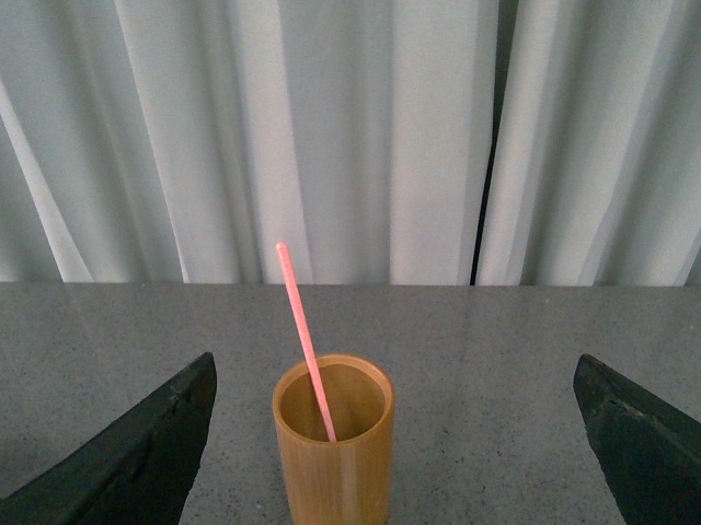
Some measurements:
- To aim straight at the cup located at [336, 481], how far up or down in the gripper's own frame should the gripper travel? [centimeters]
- 18.2 centimetres down
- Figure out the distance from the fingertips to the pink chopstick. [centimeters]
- 21.5 centimetres
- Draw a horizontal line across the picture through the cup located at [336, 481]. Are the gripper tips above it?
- yes
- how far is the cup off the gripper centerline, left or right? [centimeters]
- 1.7 centimetres left
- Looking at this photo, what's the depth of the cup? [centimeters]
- 27.2 centimetres
